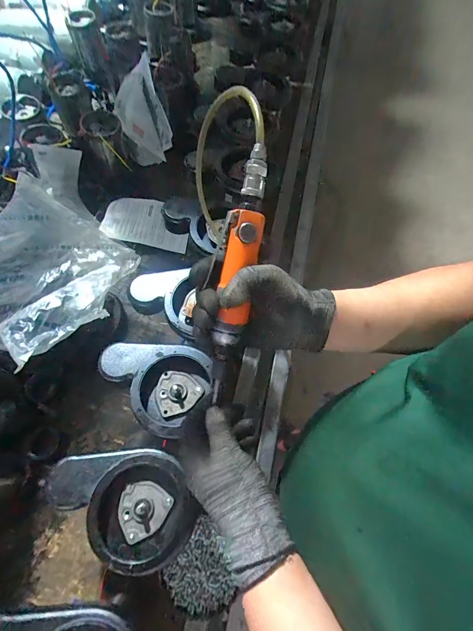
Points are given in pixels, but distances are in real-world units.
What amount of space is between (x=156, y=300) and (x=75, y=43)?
1.005m

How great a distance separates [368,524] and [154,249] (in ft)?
2.296

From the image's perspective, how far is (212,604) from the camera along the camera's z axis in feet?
1.578

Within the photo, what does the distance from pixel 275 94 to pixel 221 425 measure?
0.901 meters

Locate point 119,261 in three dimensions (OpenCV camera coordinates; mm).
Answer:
(-210, -98, 573)

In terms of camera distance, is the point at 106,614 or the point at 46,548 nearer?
the point at 106,614

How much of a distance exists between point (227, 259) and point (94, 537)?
371 millimetres

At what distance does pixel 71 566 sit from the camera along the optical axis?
53.3 centimetres

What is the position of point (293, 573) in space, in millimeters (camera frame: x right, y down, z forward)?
(48, 219, 270)

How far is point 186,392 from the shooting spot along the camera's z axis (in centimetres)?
48.4

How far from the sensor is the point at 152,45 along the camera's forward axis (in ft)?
3.404

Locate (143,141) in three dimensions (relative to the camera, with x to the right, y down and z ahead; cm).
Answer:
(-25.5, -47.4, 86.8)

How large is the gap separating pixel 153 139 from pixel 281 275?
765 millimetres

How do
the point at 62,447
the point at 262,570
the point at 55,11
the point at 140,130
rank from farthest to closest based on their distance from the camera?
the point at 55,11, the point at 140,130, the point at 62,447, the point at 262,570

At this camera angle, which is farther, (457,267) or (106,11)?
(106,11)

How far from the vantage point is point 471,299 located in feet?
1.180

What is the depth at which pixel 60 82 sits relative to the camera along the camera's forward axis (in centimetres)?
80.3

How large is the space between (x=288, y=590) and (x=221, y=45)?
5.666 feet

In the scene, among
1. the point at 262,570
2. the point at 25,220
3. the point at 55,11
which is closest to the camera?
the point at 262,570

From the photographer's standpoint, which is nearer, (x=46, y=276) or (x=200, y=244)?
(x=46, y=276)

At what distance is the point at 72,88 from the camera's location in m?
0.816

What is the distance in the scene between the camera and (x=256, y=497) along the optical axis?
0.291 metres

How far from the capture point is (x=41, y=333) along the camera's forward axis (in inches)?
18.04
